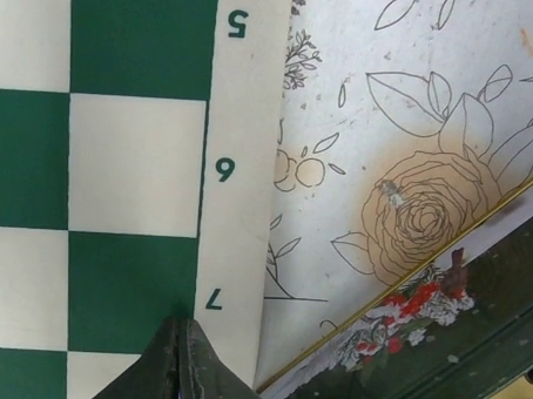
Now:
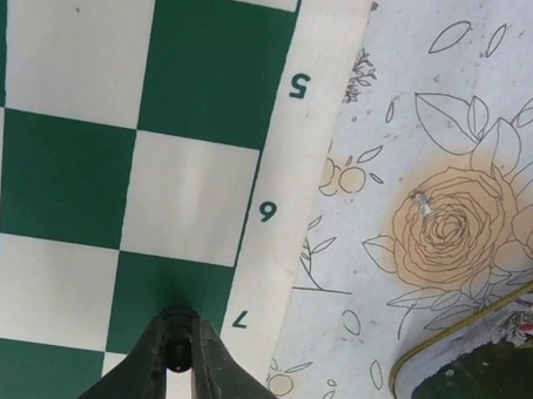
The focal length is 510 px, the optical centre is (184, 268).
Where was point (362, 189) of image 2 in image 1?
[322, 182]
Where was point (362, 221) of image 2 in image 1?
[327, 217]
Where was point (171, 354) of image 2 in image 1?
on the gripper
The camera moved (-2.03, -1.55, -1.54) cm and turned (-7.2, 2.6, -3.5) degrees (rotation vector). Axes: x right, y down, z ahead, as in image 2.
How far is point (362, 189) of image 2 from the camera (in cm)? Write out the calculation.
In image 1: (322, 182)
Lens distortion: small
Without the rotation = (322, 182) rotated by (7.2, -2.6, 3.5) degrees = (308, 124)
Shift in y = 124 - 189 = -65 px
Pixels from centre = 124 - 268 = -144 px
Depth = (focal length × move down - pixels from centre × move ahead) / shift = (510 × (-1.55) - (-144) × (-1.54)) / (-65) = (-790.5 - 221.76) / (-65) = -1012.26 / (-65) = 15.6 cm
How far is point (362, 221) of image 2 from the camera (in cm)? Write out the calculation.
In image 1: (327, 217)
Lens distortion: small
Without the rotation = (327, 217) rotated by (7.2, -2.6, 3.5) degrees = (310, 160)
Shift in y = 160 - 221 = -61 px
Pixels from centre = 160 - 268 = -108 px
Depth = (focal length × move down - pixels from centre × move ahead) / shift = (510 × (-1.55) - (-108) × (-1.54)) / (-61) = (-790.5 - 166.32) / (-61) = -956.82 / (-61) = 15.7 cm
